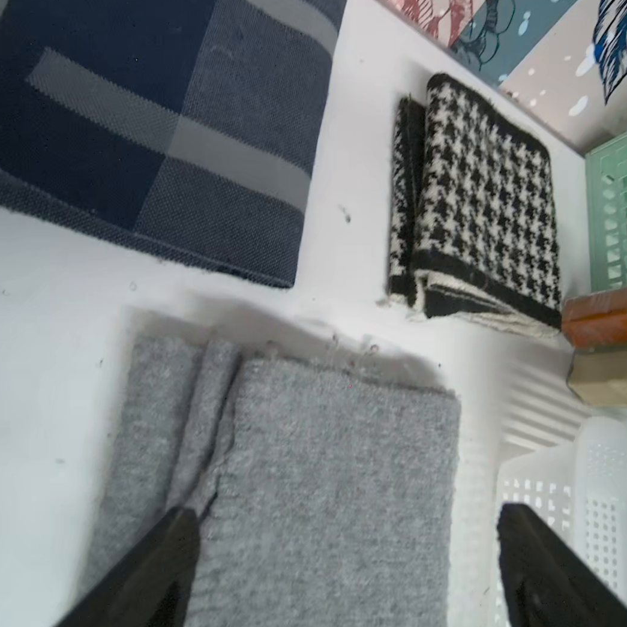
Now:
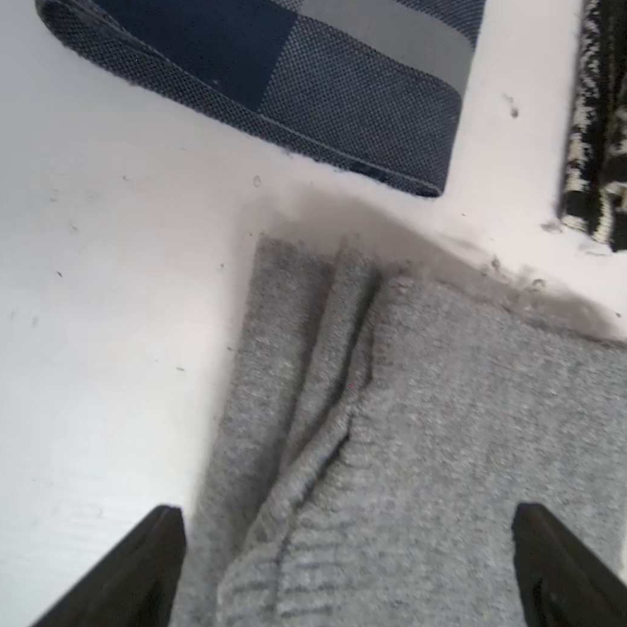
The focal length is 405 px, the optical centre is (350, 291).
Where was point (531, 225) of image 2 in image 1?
[368, 302]
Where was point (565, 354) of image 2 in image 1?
[392, 402]
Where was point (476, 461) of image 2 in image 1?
[328, 498]
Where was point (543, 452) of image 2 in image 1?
[381, 482]
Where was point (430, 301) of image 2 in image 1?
[278, 375]
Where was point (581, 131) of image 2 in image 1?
[397, 230]
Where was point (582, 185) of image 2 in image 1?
[401, 270]
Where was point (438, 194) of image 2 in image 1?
[290, 286]
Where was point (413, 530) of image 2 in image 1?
[279, 566]
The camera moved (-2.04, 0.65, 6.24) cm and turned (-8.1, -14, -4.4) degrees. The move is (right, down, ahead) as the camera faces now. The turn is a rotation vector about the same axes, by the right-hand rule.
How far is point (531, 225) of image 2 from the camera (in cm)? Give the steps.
Match in image 1: (368, 302)
Lens distortion: small
Corrected for the turn = (368, 302) rotated by (8.1, 14, 4.4) degrees = (472, 249)
Disparity in x = 472 − 531 = -59 px
Pixels from centre = 472 − 350 = 122 px
Depth = (focal length × move right − pixels from centre × move ahead) ÷ disparity = (405 × (-2.04) − 122 × 6.24) ÷ (-59) = (-826.2 − 761.28) ÷ (-59) = -1587.48 ÷ (-59) = 26.9 cm
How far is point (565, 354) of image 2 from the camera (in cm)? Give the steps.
Match in image 1: (392, 402)
Lens distortion: small, but non-square pixels can throw off triangulation
Depth ≈ 21.8 cm
